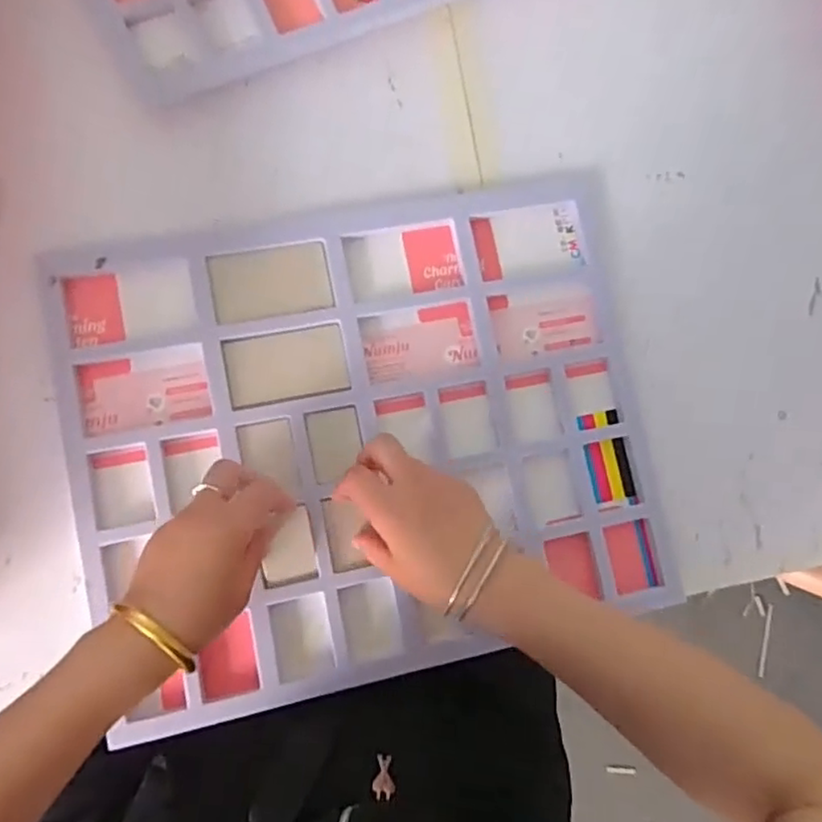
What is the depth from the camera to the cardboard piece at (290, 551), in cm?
46.7
